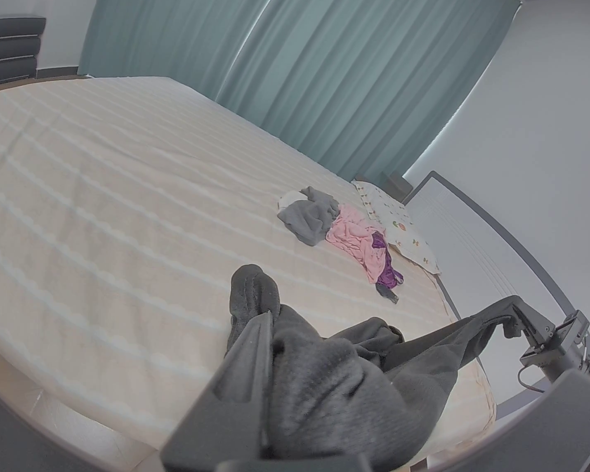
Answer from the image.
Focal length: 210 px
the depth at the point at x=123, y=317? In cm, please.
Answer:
22.2 cm, roughly.
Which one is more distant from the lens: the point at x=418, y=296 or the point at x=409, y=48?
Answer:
The point at x=409, y=48 is the more distant one.
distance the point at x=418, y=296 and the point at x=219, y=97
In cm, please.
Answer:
Approximately 178.3 cm.
